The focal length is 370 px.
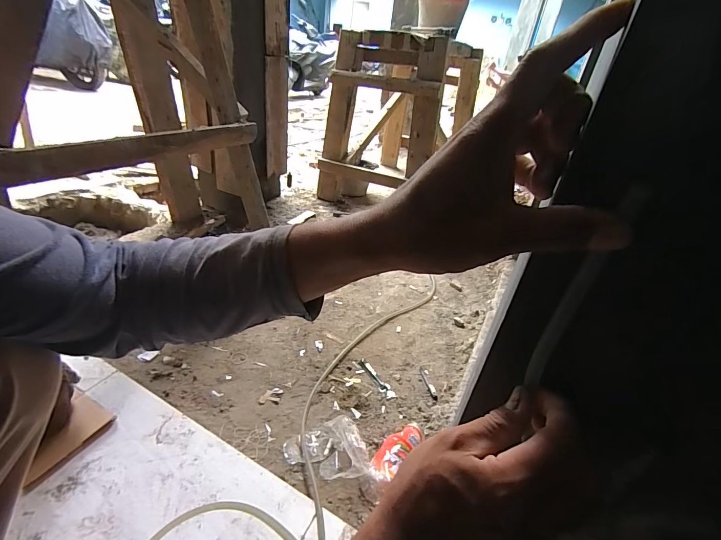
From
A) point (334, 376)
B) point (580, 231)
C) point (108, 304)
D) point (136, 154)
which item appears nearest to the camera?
point (580, 231)

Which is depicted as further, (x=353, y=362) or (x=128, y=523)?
(x=353, y=362)

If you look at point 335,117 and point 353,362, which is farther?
point 335,117

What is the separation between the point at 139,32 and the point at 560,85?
1255 millimetres

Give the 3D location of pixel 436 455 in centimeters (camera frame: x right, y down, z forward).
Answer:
(4.9, 12.1, 23.8)

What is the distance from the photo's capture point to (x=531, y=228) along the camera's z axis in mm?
190

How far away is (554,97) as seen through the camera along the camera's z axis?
200 mm

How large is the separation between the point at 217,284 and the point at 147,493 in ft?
1.646

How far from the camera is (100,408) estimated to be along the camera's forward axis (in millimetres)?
683

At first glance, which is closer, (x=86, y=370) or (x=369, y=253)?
(x=369, y=253)

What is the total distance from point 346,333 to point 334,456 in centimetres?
39.9

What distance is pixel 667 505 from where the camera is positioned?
0.840 feet

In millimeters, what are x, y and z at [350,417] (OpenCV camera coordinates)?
(-22, 329, 818)

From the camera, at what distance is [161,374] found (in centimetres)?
82.9

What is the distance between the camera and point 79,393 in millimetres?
708

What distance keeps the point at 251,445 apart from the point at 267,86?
1.460 meters

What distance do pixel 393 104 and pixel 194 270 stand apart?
80.88 inches

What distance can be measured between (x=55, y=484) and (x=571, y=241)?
780 mm

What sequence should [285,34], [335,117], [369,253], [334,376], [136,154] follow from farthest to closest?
[335,117], [285,34], [334,376], [136,154], [369,253]

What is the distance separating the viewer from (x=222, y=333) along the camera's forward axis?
0.304 m

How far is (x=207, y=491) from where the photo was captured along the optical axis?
1.929 feet

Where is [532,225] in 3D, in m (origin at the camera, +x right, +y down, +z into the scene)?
(0.089, -0.023, 0.189)

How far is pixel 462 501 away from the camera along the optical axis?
213mm
